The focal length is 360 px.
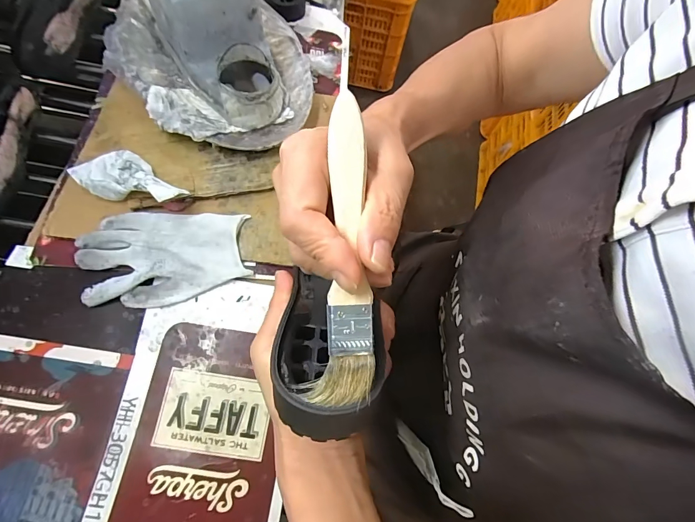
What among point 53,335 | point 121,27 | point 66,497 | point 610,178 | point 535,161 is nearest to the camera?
point 610,178

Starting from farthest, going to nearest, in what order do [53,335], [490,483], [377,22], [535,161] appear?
[377,22] > [53,335] > [535,161] > [490,483]

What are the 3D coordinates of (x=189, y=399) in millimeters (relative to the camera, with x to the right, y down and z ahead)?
(-157, 137, 358)

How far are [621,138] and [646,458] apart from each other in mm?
142

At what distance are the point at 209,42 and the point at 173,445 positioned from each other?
43.5 cm

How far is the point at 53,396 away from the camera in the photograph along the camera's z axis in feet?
1.144

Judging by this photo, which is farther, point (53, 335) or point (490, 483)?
point (53, 335)

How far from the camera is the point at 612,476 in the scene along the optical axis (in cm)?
14.7

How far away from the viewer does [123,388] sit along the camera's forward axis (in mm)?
355

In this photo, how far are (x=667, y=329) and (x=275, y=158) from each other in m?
0.402

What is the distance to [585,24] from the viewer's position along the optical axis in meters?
0.276

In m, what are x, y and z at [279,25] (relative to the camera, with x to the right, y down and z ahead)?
(-0.096, -0.332, 0.508)

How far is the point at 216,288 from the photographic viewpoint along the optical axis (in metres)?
0.389

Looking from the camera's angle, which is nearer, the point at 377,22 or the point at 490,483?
the point at 490,483

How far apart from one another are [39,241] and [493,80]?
0.492m

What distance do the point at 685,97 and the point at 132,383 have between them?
18.19 inches

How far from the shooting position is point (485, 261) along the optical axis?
8.30 inches

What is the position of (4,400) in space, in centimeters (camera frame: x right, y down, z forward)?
(-32.6, 13.3, 34.3)

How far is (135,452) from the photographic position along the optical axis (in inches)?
13.42

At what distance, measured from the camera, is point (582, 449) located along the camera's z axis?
0.513 ft

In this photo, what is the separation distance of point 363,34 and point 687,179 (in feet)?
4.799

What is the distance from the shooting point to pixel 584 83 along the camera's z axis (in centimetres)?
28.4

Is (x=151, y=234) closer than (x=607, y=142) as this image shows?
No
